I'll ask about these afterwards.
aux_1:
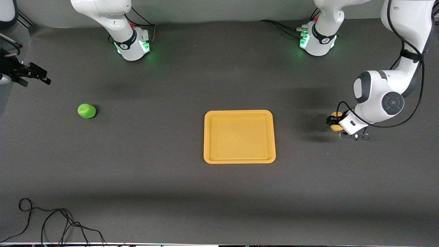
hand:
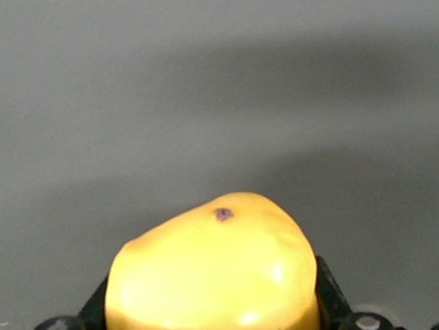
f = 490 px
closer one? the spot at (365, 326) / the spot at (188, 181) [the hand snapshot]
The spot at (365, 326) sits closer.
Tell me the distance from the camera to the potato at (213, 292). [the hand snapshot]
Its depth is about 0.130 metres.
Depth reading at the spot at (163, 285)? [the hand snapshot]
Around 0.132 metres.
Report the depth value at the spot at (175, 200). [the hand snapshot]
Roughly 0.222 metres.
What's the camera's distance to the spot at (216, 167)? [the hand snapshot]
The depth is 0.216 metres.
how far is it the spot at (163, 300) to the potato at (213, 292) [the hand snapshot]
Roughly 0.013 metres in a straight line.
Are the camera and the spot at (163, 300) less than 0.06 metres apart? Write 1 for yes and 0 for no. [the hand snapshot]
0
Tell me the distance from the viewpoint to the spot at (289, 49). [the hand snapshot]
It's about 0.195 metres away.
